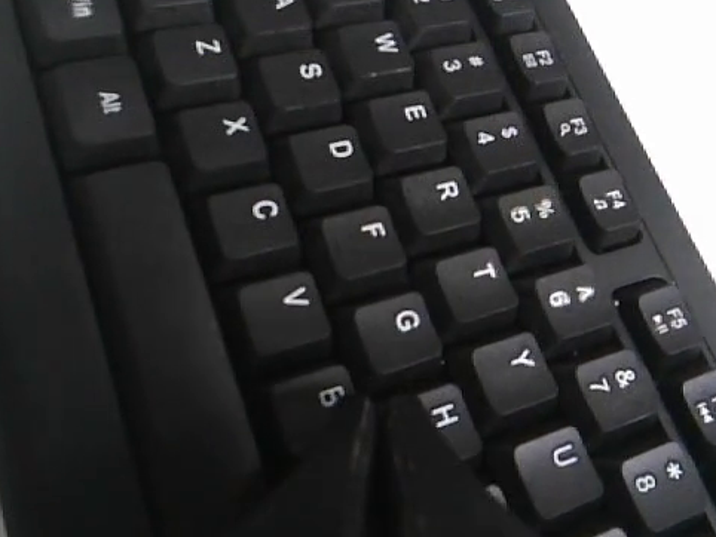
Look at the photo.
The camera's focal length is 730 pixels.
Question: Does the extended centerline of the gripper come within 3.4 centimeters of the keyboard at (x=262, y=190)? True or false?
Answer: false

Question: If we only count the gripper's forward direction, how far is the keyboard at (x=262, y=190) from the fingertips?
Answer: 1.5 inches

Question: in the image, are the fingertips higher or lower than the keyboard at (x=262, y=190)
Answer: lower

